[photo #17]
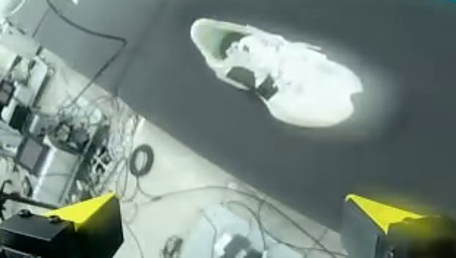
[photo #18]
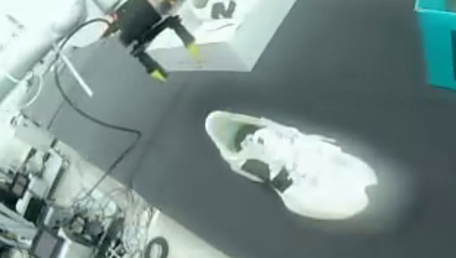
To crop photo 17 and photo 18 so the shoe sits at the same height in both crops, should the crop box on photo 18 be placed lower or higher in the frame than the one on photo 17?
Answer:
Lower
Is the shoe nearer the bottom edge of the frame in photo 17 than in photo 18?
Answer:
No
